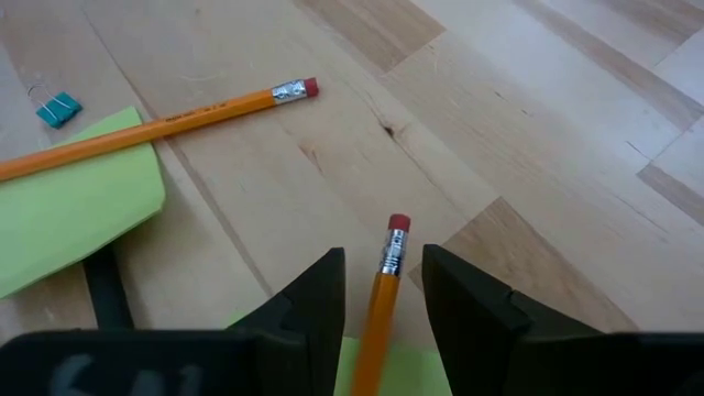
Question: Can you tell how far the point at (x=606, y=240) is from the camera (inches)?
Answer: 4.9 inches

Question: Am I right that the point at (x=394, y=78) is closer to the camera than the pencil at (x=383, y=296), or not? (Y/N)
Answer: N

Question: Need the farther of the point at (x=287, y=23) and the point at (x=209, y=158) from the camera.
Answer: the point at (x=287, y=23)

Question: From where this photo was taken, how far away is the point at (x=157, y=40) (inches)?
Answer: 7.1 inches

Question: depth from camera for the point at (x=465, y=233)
I need it in inches.
Answer: 5.1 inches

